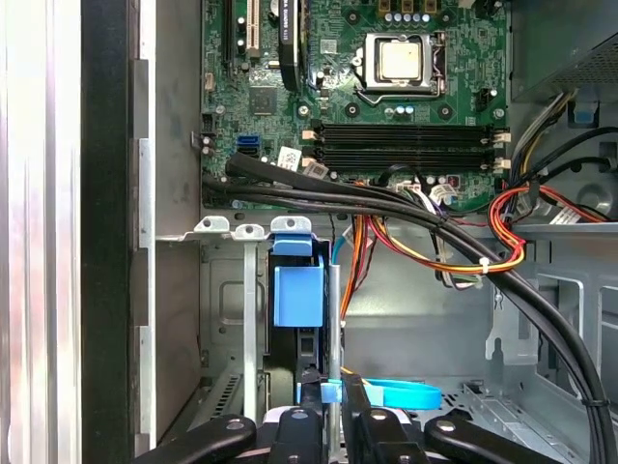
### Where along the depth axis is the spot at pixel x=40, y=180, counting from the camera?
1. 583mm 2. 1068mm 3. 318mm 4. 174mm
3

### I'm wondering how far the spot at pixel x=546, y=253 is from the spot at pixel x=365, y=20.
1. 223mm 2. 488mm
1

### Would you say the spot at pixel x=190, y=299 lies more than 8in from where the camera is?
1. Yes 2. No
1

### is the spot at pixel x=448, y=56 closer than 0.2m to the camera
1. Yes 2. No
2

